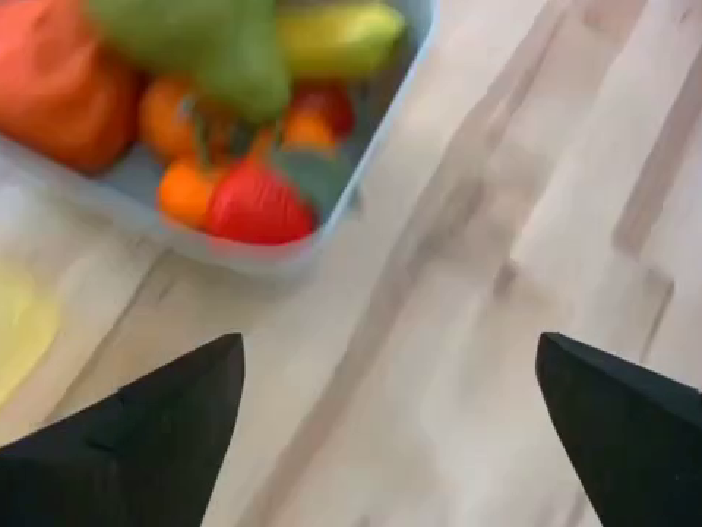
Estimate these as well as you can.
[INFO] measured depth of point (467, 457): 22.1 centimetres.
[INFO] point (117, 76) distance from lens: 19.9 centimetres.
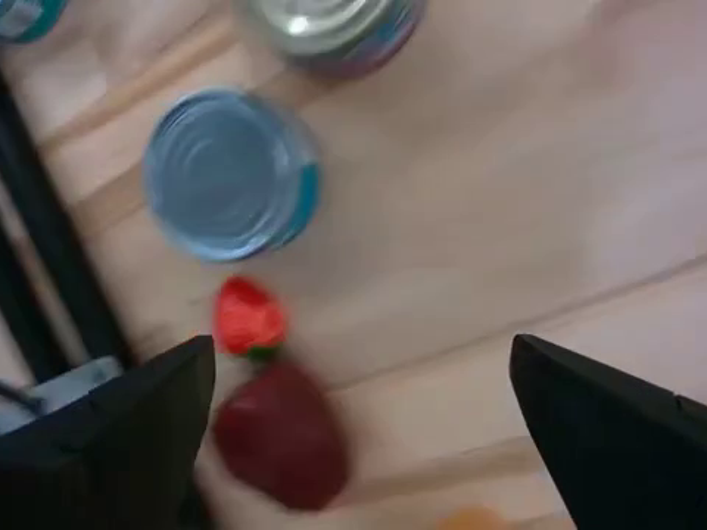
[INFO] measured depth of point (333, 290): 25.9 centimetres.
[INFO] point (410, 53) distance from lens: 22.6 centimetres.
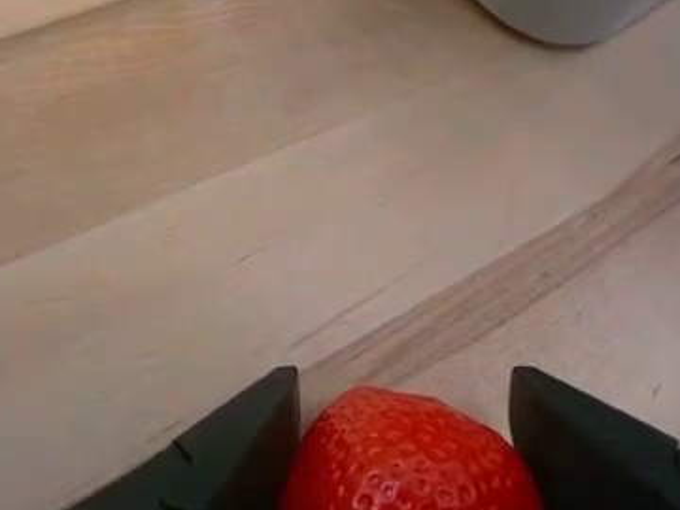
[INFO] measured depth of point (357, 501): 8.0 centimetres.
[INFO] point (172, 170) distance from lens: 12.6 centimetres.
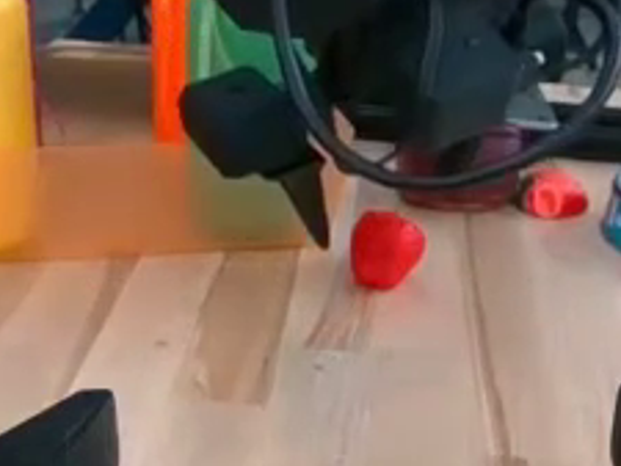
[INFO] measured depth of point (186, 56): 50.8 centimetres.
[INFO] point (592, 343) distance from lens: 45.2 centimetres.
